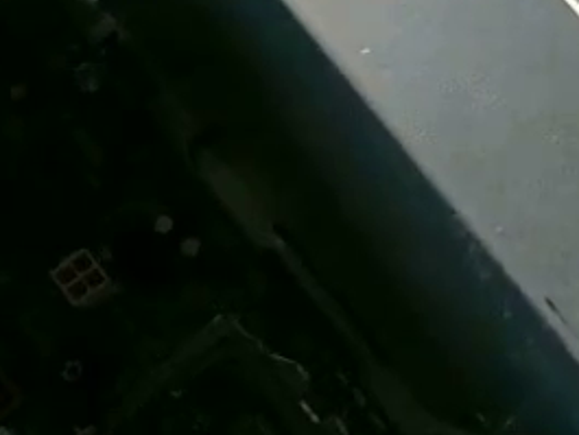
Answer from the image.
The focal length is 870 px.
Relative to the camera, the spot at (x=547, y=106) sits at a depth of 2.8 in.
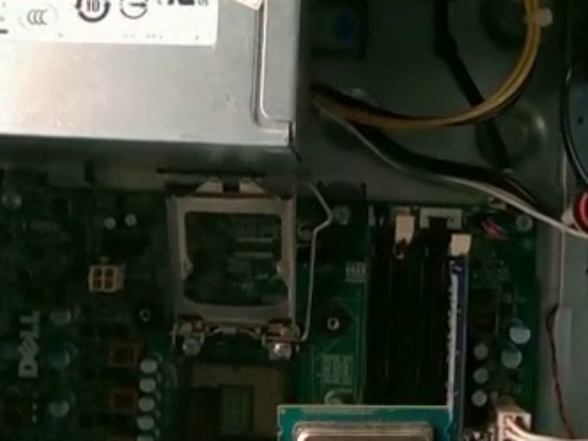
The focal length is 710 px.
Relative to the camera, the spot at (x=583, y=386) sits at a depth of 11.3 in.
